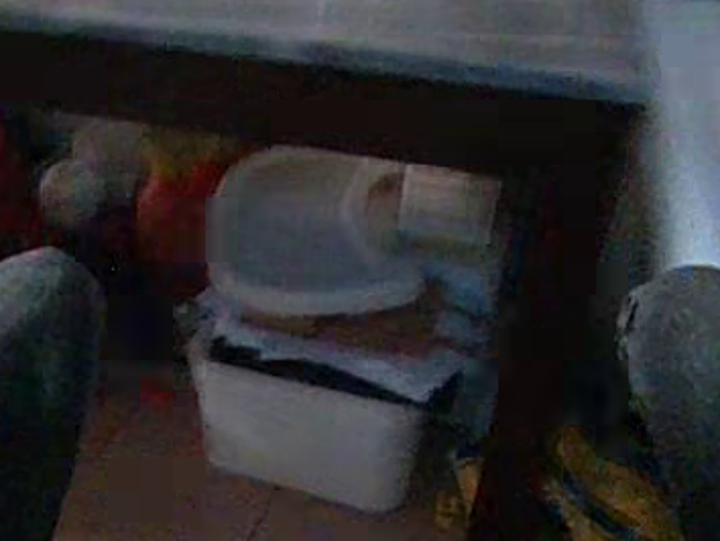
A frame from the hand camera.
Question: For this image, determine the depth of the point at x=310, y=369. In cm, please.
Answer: 101.1 centimetres

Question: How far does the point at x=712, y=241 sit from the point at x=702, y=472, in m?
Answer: 0.286 metres

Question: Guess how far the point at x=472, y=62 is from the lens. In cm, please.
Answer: 55.9 centimetres

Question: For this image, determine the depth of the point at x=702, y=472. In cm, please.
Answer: 8.5 centimetres

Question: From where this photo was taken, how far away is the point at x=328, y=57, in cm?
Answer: 57.7 centimetres

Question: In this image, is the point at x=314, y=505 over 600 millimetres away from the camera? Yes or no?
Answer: yes

